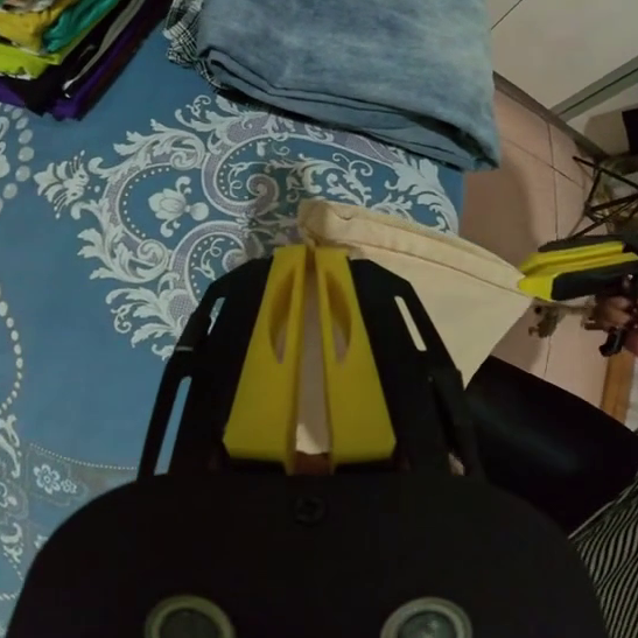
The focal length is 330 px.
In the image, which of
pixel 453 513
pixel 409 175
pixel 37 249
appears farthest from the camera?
pixel 409 175

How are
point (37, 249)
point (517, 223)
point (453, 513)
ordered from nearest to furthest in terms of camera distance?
point (453, 513) < point (37, 249) < point (517, 223)

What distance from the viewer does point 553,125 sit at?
1.61 m

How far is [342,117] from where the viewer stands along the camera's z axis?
1.347 ft

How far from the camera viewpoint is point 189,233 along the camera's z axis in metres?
0.43

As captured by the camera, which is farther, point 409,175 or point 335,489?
point 409,175

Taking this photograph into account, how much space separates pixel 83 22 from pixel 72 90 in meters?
0.11

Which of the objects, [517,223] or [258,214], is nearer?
[258,214]

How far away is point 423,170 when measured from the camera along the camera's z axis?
1.720 ft

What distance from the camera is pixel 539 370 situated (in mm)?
1705

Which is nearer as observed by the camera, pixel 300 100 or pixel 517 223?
pixel 300 100

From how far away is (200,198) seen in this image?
1.424 feet

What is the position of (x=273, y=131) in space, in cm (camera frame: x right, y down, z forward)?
(-7.2, -29.3, 45.7)

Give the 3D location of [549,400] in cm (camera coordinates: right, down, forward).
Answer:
(41.3, 16.2, 50.5)

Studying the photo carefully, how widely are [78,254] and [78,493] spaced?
0.38 meters

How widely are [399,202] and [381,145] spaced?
10.6 centimetres

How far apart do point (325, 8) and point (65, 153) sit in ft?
1.53

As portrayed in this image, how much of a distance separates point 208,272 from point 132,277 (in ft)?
0.36

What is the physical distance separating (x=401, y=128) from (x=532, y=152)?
1887 millimetres

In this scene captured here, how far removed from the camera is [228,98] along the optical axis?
0.43 metres

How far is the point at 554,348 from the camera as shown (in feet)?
5.69

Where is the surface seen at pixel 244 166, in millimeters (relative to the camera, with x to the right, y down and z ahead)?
(-113, -227, 448)

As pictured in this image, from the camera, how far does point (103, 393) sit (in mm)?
414
